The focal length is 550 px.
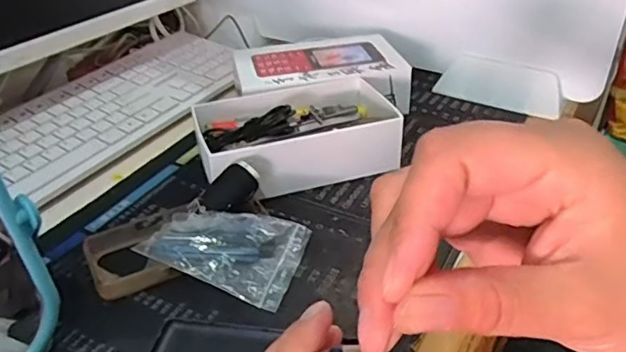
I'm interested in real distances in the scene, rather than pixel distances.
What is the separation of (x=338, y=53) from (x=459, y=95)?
14.9cm

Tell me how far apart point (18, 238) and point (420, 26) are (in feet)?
1.574

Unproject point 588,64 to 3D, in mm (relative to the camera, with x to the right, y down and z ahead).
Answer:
(278, -112, 559)

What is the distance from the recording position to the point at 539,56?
58.0 cm

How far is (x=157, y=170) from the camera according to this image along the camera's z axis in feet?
1.678

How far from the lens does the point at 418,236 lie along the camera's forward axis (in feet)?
0.508

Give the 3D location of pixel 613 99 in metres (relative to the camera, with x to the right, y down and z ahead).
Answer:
(0.789, -0.202, 1.459)

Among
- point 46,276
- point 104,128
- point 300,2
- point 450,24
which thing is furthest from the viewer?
point 300,2

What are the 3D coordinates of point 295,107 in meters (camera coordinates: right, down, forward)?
(-0.016, -0.065, 0.526)

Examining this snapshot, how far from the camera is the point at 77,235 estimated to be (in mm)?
436

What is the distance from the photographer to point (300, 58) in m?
0.583

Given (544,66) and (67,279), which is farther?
(544,66)

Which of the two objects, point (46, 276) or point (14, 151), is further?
point (14, 151)

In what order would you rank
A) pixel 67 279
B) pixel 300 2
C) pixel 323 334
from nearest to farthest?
1. pixel 323 334
2. pixel 67 279
3. pixel 300 2

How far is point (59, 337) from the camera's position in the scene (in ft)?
1.160

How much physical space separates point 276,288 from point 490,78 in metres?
0.368

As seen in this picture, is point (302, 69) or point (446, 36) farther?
point (446, 36)

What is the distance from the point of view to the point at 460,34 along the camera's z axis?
2.016ft

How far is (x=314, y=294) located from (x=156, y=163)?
0.225m

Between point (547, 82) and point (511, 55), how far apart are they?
46 millimetres

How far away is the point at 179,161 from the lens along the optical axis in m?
0.523

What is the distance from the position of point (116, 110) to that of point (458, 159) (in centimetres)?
48.0

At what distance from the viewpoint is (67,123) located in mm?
547
